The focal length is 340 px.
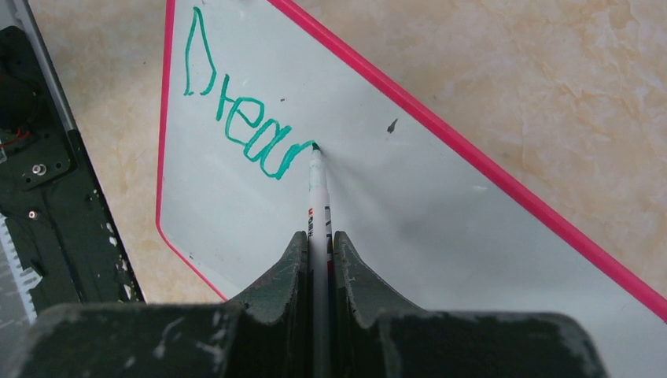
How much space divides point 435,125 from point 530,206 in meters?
0.049

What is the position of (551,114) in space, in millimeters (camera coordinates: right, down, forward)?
(241, -85, 373)

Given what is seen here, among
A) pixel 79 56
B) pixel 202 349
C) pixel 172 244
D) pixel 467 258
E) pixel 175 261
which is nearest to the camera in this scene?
pixel 202 349

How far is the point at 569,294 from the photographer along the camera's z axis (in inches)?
5.63

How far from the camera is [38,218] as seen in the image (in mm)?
396

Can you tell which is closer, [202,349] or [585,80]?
[202,349]

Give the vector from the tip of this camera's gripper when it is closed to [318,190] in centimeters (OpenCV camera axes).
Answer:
(-0.3, -2.1, 0.6)

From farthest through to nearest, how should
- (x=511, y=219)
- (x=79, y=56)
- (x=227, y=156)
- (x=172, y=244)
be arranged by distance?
1. (x=79, y=56)
2. (x=172, y=244)
3. (x=227, y=156)
4. (x=511, y=219)

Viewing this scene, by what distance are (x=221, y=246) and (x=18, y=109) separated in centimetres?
30.0

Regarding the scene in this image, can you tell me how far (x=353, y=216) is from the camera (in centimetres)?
19.6

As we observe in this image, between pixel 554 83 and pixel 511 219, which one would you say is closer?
pixel 511 219

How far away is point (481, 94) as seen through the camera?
38.0 cm

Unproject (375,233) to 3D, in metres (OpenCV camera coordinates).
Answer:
(0.024, 0.024, 0.194)

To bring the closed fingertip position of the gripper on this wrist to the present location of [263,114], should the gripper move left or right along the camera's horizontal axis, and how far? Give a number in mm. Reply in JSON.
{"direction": "left", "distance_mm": 36}

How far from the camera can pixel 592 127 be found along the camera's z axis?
1.211ft

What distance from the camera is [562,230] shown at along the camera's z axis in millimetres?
131

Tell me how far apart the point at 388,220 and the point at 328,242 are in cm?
6.7

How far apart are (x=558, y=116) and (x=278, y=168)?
13.17 inches

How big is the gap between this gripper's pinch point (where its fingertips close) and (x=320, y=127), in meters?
0.058

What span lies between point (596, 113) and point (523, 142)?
8.7 cm

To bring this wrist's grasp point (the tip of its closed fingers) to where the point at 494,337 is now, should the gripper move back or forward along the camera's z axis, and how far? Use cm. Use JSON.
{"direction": "back", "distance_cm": 11.7}

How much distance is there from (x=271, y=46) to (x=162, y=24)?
1.101 ft

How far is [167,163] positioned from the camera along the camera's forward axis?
272 millimetres

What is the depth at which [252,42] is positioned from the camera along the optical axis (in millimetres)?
169

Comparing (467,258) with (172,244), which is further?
(172,244)

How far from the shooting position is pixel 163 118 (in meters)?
0.245

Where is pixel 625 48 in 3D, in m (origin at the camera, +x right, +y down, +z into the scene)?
(0.324, -0.159, 0.374)
